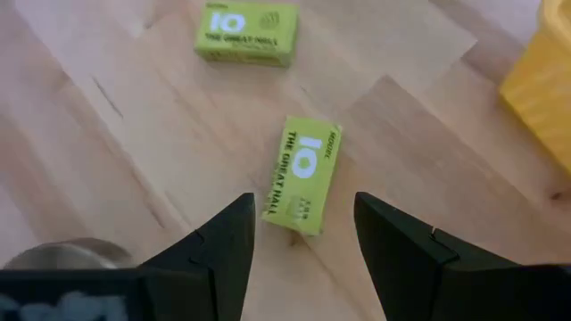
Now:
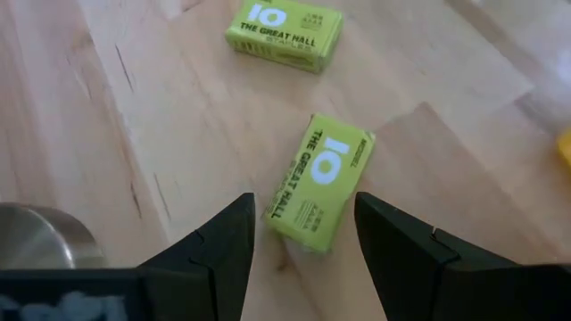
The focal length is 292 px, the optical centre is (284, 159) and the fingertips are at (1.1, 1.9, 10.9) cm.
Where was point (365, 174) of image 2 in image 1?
[344, 152]
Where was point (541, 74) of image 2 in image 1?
[482, 28]
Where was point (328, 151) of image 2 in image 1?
[304, 148]
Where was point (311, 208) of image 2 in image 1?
[299, 201]
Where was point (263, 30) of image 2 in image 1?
[227, 37]
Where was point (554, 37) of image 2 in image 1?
out of view
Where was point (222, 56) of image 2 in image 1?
[195, 67]
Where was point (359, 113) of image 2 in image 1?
[329, 97]
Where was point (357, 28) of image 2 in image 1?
[313, 14]
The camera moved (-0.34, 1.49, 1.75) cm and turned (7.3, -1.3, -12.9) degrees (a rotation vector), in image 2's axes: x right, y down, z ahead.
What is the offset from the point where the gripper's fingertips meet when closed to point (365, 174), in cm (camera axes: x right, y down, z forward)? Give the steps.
Match in image 1: (344, 152)
Lens distortion: small
With the camera's turn undone = (344, 152) rotated by (-7.3, 1.3, 12.9) degrees = (347, 204)
Parallax in y = 204 - 174 = 30 px
Pixels from centre = 204 - 159 = 45 px
Depth = (focal length * move down - pixels from centre * move ahead) / parallax = (292 * 1.49 - 45 * 1.75) / 30 = (435.08 - 78.75) / 30 = 356.33 / 30 = 11.9 cm
Right of the camera = (x - centre x) * depth / focal length = (365 - 284) * 11.9 / 292 = 3.3 cm
Down from the camera = (y - centre y) * depth / focal length = (174 - 159) * 11.9 / 292 = 0.6 cm
From the fingertips = (right, down, depth) - fingertips = (3.3, 0.6, 11.9) - (1.1, 1.9, 10.9) = (2.2, -1.3, 1.0) cm
Between the fingers? maybe
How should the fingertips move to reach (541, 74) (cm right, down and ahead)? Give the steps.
Match in image 1: (482, 28)
Lens distortion: small
With the camera's turn undone = (482, 28) rotated by (-7.3, 1.3, 12.9) degrees = (504, 115)
Parallax in y = 115 - 74 = 41 px
Pixels from centre = 115 - 159 = -44 px
Depth = (focal length * move down - pixels from centre * move ahead) / parallax = (292 * 1.49 - (-44) * 1.75) / 41 = (435.08 - (-77)) / 41 = 512.08 / 41 = 12.5 cm
Right of the camera ~ 11.2 cm
Down from the camera ~ -3.7 cm
From the fingertips = (right, down, depth) - fingertips = (11.2, -3.7, 12.5) - (1.1, 1.9, 10.9) = (10.1, -5.6, 1.6) cm
Between the fingers? no
